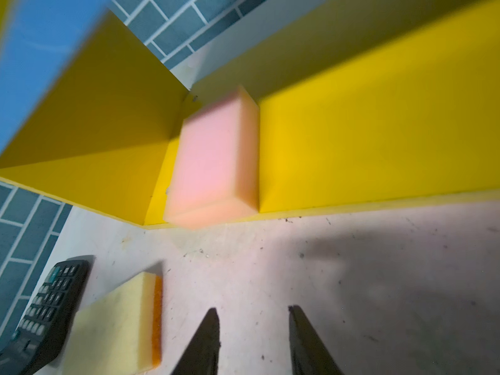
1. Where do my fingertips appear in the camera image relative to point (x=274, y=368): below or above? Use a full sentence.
The fingertips appear above point (x=274, y=368) in the camera image.
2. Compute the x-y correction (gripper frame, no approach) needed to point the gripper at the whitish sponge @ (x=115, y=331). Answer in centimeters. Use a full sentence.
To line the gripper up with the whitish sponge @ (x=115, y=331) in its own frame, it should move 11.3cm left and 8.8cm down.
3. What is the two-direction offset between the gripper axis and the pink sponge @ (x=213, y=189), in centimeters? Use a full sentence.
In the gripper's frame, pointing the fingers straight at the pink sponge @ (x=213, y=189) calls for a shift of 2.3cm left and 2.7cm up.
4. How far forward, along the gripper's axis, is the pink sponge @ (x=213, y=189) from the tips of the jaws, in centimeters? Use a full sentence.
To be level with the pink sponge @ (x=213, y=189), the gripper must still advance 6.7cm.
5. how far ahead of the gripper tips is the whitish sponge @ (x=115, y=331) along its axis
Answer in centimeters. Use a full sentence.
In the gripper's forward direction, the gap from the tips to the whitish sponge @ (x=115, y=331) measures 5.1cm.
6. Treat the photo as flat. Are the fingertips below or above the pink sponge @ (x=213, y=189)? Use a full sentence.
The fingertips appear below the pink sponge @ (x=213, y=189) in the photo.
